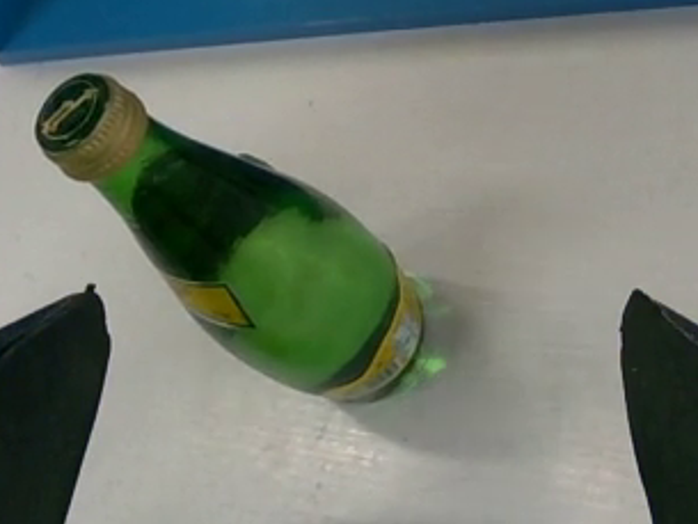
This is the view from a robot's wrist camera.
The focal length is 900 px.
From this vantage point, how far off is the spot at column 596, row 326?
[a] 162 mm
[b] 344 mm
[c] 732 mm
[d] 76 mm
Answer: b
Please compute the straight-line distance between the spot at column 193, row 392 and the spot at column 525, row 243.
[a] 77 mm
[b] 165 mm
[c] 35 mm
[d] 16 mm
Answer: b
At what distance from the camera does the spot at column 451, row 120 appear?
[a] 414 mm
[b] 257 mm
[c] 1073 mm
[d] 666 mm
Answer: a
Tell me if the spot at column 603, row 403 is nearer to the camera than 230 mm.
[a] No
[b] Yes
Answer: a
Would you say the spot at column 534, row 213 lies more than 800 mm from where the camera is?
[a] No
[b] Yes
Answer: a
Tell me the distance from the camera to the spot at column 525, row 243.
[a] 1060 mm
[b] 1789 mm
[c] 372 mm
[d] 628 mm
Answer: c
Has the spot at column 136, row 284 got more than 700 mm of space between it and the camera?
[a] No
[b] Yes
Answer: a
How far back from the lens is the spot at column 193, row 392?
[a] 228 mm
[b] 419 mm
Answer: b
